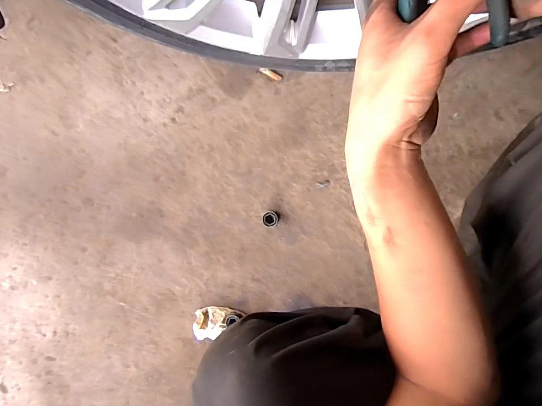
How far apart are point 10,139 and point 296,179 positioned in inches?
24.36

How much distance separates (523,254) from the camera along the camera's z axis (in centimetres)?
28.5

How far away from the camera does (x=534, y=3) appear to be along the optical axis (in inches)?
8.40

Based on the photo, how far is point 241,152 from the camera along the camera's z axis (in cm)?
62.3

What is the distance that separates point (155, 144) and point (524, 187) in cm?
58.3

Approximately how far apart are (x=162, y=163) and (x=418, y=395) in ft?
1.858

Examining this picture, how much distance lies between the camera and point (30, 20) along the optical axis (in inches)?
26.07

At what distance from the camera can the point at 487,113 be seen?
562mm

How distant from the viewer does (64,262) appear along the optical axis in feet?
2.296

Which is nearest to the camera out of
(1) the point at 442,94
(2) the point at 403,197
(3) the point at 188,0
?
(2) the point at 403,197

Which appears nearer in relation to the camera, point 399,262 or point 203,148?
point 399,262

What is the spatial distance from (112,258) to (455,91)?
28.71 inches

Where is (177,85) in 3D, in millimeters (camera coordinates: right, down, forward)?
(-185, -228, 636)

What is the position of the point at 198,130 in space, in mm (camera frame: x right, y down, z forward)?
(-143, -141, 634)

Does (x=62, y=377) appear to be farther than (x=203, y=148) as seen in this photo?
Yes

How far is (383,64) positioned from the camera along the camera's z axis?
19.4cm

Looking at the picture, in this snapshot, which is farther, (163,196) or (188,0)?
(163,196)

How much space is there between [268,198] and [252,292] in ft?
0.617

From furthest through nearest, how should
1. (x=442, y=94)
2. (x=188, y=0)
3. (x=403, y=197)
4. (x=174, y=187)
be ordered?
(x=174, y=187), (x=442, y=94), (x=188, y=0), (x=403, y=197)

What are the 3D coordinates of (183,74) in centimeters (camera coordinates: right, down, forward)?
(-17.2, -24.8, 63.3)

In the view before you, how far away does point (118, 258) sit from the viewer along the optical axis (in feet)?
2.210

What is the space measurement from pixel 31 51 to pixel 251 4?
54.9cm

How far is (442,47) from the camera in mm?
178
